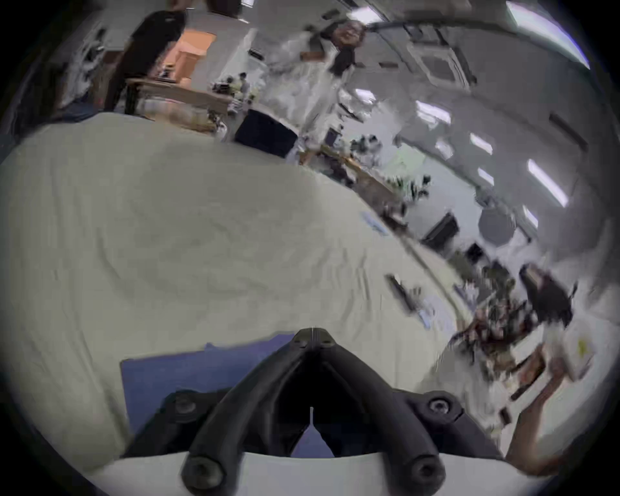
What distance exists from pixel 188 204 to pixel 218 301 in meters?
0.237

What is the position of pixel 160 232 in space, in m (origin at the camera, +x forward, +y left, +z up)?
(0.251, 0.261, 0.028)

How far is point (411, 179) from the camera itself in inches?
170.65

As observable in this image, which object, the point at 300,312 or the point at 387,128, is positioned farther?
the point at 387,128

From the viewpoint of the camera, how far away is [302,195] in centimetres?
71.7

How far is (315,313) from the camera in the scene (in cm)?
32.7

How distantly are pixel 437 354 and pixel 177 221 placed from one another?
2.506ft

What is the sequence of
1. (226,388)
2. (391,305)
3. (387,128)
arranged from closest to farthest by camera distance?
(226,388), (391,305), (387,128)

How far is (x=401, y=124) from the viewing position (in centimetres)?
555.1

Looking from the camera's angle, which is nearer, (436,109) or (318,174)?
(318,174)

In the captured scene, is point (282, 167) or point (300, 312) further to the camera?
point (282, 167)

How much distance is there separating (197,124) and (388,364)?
2.174 metres

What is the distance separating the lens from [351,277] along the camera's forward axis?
0.470 metres

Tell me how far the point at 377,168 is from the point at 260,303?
5307mm

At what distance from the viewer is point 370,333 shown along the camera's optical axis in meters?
0.358

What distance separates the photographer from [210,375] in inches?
6.45

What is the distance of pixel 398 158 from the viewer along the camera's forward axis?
4.884m

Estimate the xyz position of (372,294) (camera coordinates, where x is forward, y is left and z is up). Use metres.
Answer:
(0.462, -0.165, -0.121)

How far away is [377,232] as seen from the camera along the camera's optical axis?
33.99 inches

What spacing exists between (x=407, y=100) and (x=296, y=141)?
7294 millimetres

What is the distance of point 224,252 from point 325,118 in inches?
42.00

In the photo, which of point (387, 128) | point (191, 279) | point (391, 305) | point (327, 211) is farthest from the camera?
point (387, 128)

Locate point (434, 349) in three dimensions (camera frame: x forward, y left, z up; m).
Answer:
(0.432, -0.387, -0.316)
